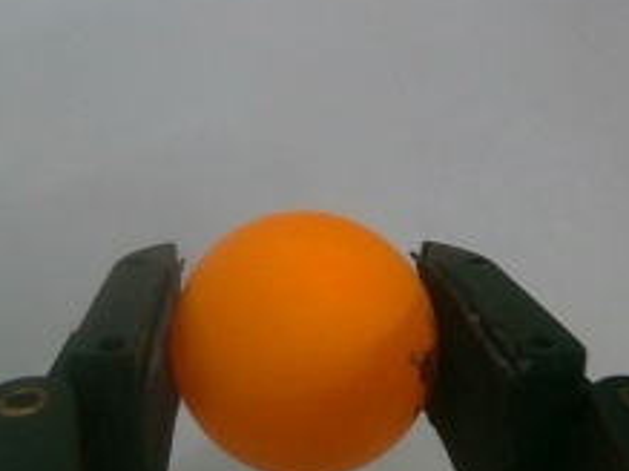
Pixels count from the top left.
the smooth orange plastic ball at 300,343 distance to camera (inches): 3.1
Distance (the smooth orange plastic ball at 300,343, the spot at pixel 400,446) (inches): 5.2
point-to-point distance the spot at pixel 294,64–the spot at pixel 328,311 (inches): 7.6
camera depth of the spot at pixel 400,446 (inches): 7.8
the spot at pixel 575,142 depth (from camera) (inches): 11.5
which nearer the spot at pixel 369,182 vs the spot at pixel 328,311: spot at pixel 328,311
the spot at pixel 127,409 depth (from camera) (inches): 2.7
point-to-point distance the spot at pixel 575,142–the spot at pixel 486,1 (inches): 3.3
